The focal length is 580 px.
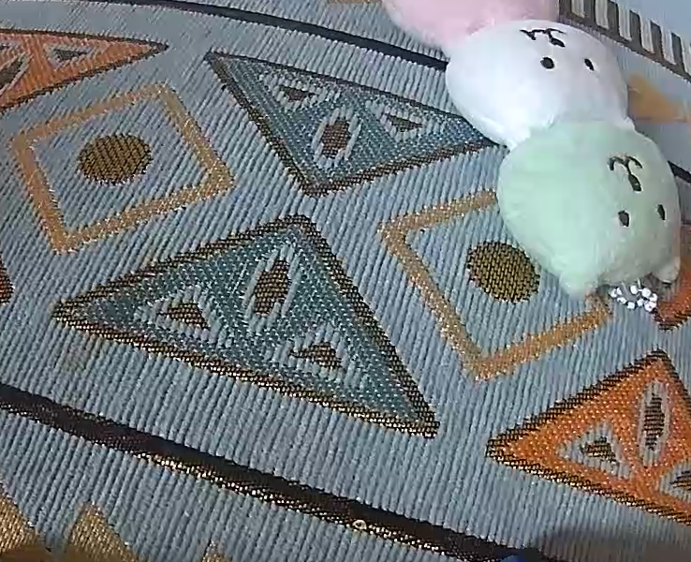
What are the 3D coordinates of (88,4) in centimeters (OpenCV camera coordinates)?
(-9.0, -10.9, 18.5)

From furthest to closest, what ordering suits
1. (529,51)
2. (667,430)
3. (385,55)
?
(385,55), (529,51), (667,430)

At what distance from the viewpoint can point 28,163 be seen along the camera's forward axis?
14.7 centimetres

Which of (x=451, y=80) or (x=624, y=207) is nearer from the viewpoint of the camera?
(x=624, y=207)

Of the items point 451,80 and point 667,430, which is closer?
point 667,430

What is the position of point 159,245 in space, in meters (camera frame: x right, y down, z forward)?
(-0.046, -0.010, 0.139)

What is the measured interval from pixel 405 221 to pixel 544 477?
0.074 metres

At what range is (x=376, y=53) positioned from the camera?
0.187 m

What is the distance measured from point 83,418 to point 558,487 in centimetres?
11.3

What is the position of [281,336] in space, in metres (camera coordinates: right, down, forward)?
(-0.015, 0.013, 0.133)

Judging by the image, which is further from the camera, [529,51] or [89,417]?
[529,51]

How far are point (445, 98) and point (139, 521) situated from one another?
15.3 centimetres

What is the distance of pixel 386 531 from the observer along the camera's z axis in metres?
0.116

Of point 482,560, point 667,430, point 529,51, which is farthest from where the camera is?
point 529,51

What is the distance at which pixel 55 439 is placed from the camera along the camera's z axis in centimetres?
11.2

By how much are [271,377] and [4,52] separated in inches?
6.02

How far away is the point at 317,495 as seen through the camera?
0.384 feet

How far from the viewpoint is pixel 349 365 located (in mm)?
132

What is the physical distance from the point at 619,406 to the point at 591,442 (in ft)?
0.048

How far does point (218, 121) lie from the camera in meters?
0.162

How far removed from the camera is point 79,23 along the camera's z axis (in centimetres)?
17.9

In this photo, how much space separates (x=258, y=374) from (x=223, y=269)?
1.11 inches

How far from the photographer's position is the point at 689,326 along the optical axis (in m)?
0.158
